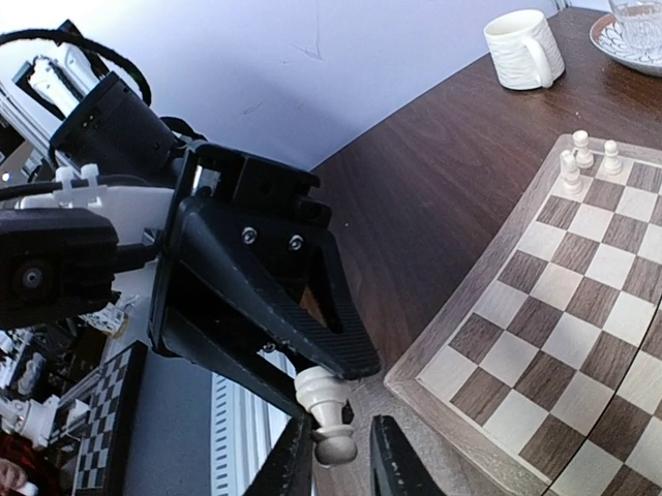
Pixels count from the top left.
* **depth to the point at (193, 374):** 17 inches
* **closest to lens, the point at (469, 398) or the point at (174, 394):** the point at (469, 398)
* **the point at (386, 180) camera distance:** 18 inches
* **distance camera to the point at (359, 468):** 9 inches
* **depth offset the point at (520, 176) relative to the point at (111, 100):** 7 inches
* **direct distance the point at (193, 374)–the point at (111, 100):** 15 inches
